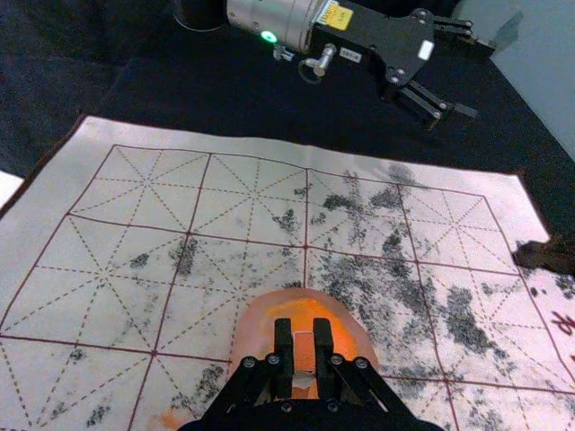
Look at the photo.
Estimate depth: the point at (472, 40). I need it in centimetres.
Its depth is about 30.0cm.
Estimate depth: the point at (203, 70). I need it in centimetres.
Its depth is about 47.2cm.
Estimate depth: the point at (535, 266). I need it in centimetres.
Its depth is about 31.7cm.
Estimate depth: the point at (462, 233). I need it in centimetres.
Its depth is about 33.8cm.
